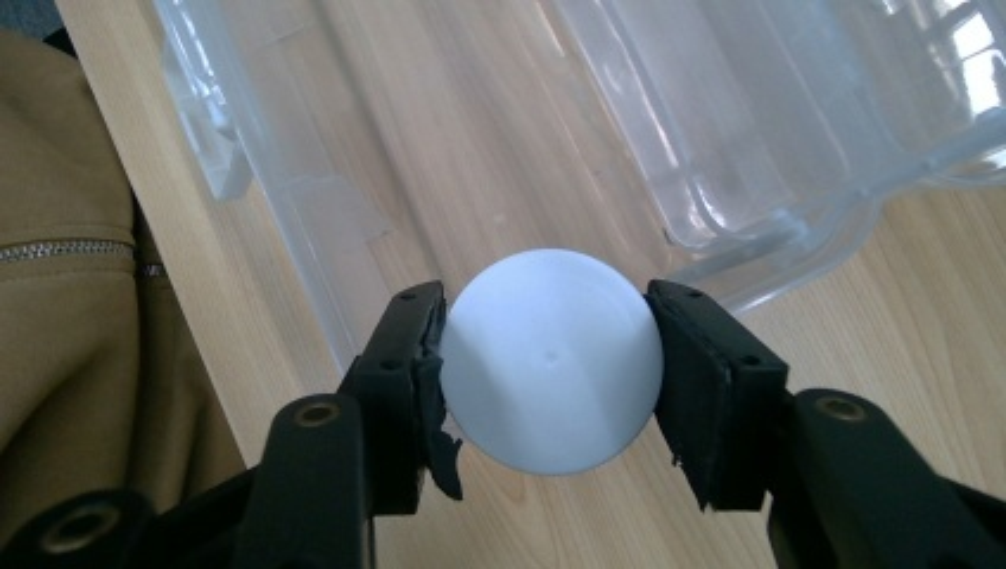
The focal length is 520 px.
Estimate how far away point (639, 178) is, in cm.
27.1
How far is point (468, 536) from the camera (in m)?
0.254
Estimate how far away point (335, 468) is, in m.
0.058
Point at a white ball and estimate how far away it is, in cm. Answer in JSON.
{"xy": [549, 342], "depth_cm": 8.7}
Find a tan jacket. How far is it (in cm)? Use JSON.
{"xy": [112, 420], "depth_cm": 23.9}
